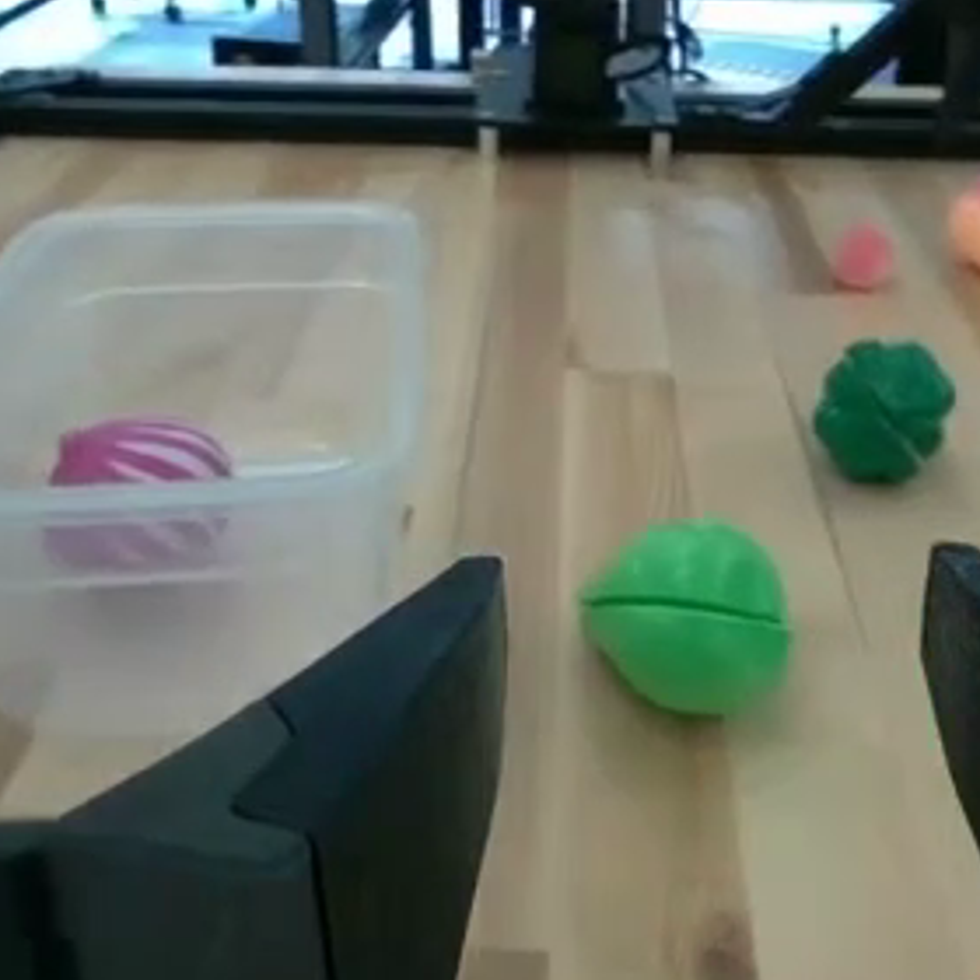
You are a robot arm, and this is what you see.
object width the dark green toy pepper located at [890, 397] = 4.1 cm
